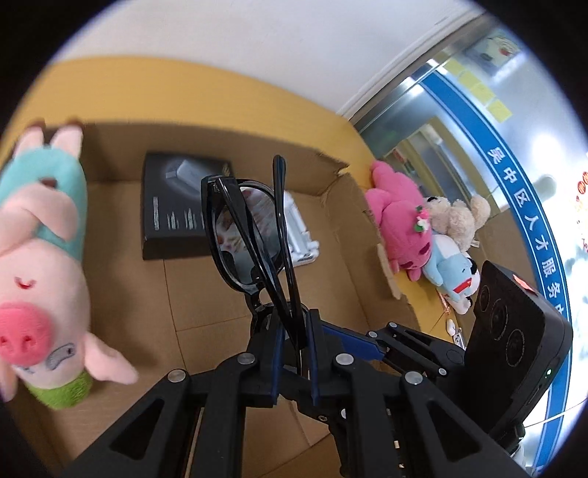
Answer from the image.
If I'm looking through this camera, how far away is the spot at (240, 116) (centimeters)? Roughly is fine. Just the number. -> 36
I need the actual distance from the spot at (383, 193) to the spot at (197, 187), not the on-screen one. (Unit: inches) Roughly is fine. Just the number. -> 15
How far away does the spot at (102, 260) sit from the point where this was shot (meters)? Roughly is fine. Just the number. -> 0.14
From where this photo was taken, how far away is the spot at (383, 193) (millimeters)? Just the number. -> 440
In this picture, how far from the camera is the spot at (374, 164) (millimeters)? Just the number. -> 597
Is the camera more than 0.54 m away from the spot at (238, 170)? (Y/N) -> N
